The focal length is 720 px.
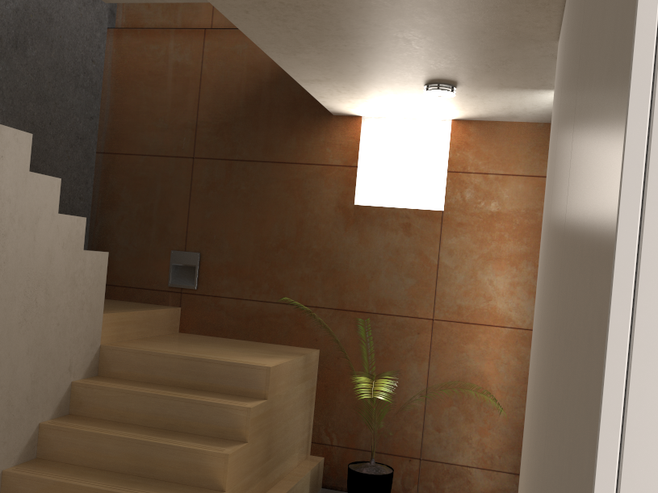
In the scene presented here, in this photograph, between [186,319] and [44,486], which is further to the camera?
[186,319]

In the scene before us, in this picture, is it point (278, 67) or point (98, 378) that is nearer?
point (98, 378)

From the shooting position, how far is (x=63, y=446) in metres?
3.62

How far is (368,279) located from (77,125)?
7.68ft

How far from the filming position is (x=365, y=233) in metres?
4.81

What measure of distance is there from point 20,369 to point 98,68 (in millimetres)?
2643

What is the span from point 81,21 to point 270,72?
4.52ft

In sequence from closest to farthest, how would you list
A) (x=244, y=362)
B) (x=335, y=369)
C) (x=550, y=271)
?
(x=550, y=271), (x=244, y=362), (x=335, y=369)

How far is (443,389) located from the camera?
4358 mm

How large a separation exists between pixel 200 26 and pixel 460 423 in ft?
11.0

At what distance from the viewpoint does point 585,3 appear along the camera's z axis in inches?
55.6

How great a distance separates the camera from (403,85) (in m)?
3.96

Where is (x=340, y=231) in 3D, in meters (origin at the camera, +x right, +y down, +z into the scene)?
(0.08, -0.10, 4.85)

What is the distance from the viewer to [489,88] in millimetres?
3846

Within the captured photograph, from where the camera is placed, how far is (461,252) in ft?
15.2

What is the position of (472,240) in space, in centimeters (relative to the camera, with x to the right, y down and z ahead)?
(93, -4, 462)

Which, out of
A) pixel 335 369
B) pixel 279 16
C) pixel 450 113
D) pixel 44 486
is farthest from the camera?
pixel 335 369

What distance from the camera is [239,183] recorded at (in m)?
5.05

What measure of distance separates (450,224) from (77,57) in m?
2.84

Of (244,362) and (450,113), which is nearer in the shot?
(244,362)

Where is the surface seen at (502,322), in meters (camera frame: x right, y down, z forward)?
(1.11, 0.48, 4.55)

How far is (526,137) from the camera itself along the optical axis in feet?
15.0

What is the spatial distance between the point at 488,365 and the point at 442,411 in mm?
424
